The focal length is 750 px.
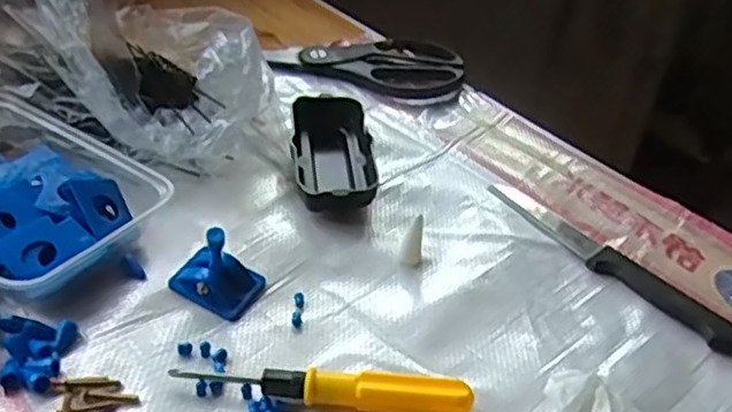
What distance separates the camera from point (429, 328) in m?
0.407

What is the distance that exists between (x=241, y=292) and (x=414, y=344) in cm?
10.0

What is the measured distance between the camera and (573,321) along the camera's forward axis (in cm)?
42.2

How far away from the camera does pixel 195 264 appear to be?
426 millimetres

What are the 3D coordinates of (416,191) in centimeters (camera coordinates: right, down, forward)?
(3.4, -1.0, 51.0)

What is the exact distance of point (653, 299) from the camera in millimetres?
439

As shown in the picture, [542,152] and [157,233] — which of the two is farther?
[542,152]

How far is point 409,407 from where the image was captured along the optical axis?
0.358m

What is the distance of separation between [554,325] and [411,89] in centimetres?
26.0

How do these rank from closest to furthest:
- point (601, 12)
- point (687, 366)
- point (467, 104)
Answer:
point (687, 366), point (467, 104), point (601, 12)

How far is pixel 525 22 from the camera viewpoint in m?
1.638

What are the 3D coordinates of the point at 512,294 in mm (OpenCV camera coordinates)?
(86, 51, 436)

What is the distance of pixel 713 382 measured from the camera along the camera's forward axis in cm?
39.5

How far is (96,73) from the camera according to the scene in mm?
477

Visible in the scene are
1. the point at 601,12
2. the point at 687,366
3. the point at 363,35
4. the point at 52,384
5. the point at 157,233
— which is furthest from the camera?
the point at 601,12

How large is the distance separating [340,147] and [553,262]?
17.5cm

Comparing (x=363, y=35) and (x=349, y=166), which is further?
(x=363, y=35)

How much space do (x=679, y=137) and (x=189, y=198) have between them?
1.595m

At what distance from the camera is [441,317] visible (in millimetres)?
415

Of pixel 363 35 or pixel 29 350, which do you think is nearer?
pixel 29 350

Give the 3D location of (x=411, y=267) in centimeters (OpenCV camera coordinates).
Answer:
(2.7, 3.7, 44.9)

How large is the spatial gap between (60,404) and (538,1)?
4.761 ft

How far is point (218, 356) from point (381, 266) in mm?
112
